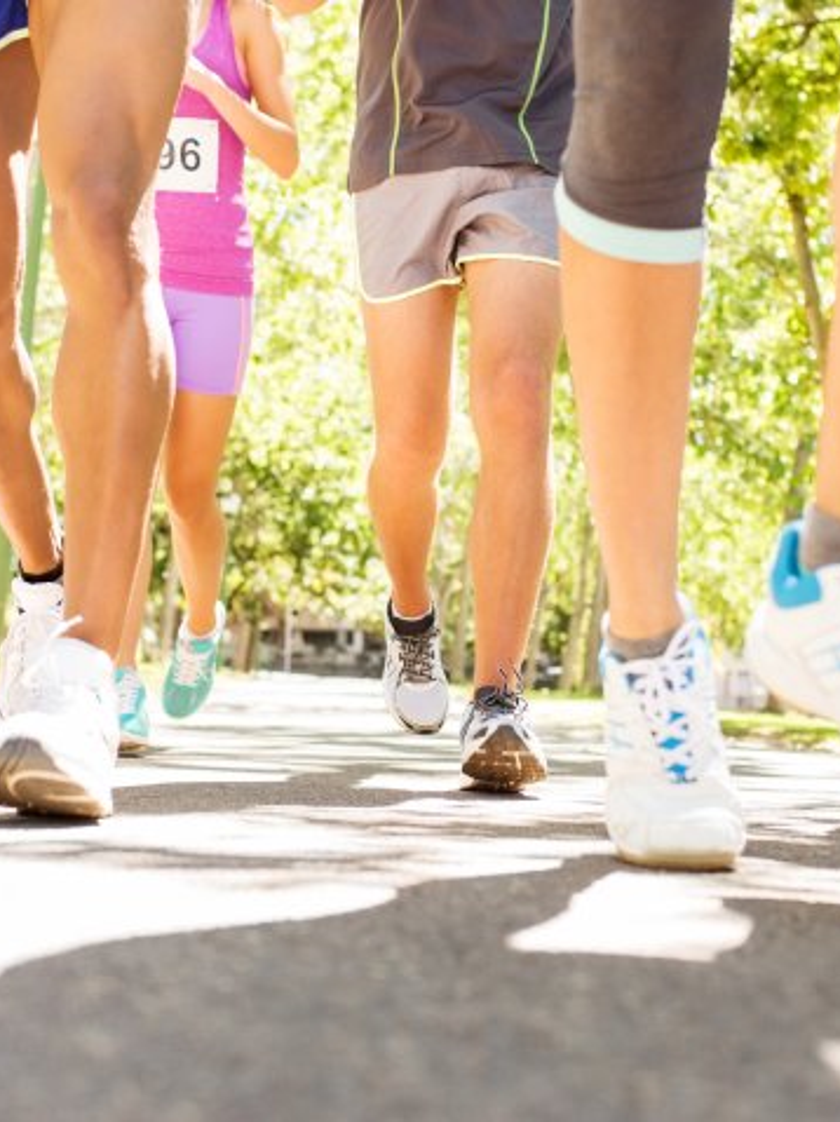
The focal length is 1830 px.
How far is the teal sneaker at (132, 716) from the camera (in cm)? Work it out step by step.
Opposite edges: (133, 667), (136, 754)
Actual size across the line of sight ≈ 24.2 cm
Size in pixels = √((136 - 133)² + (754 - 667)²) = 87 px
Depth = focal length · actual size / size in pixels = 1830 · 24.2 / 87 = 509.0 cm
